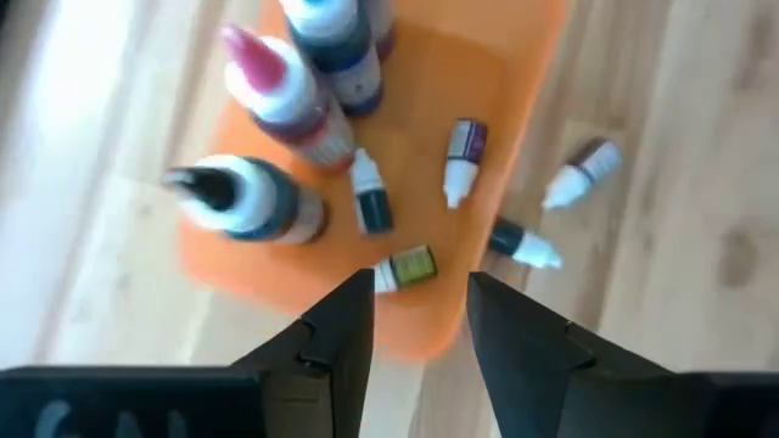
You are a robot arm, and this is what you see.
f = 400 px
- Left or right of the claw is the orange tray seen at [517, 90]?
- Right.
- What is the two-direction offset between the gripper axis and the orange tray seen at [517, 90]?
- 0.06 m right, 0.05 m up.
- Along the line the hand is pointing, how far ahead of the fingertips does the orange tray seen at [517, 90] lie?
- ~0.15 m.
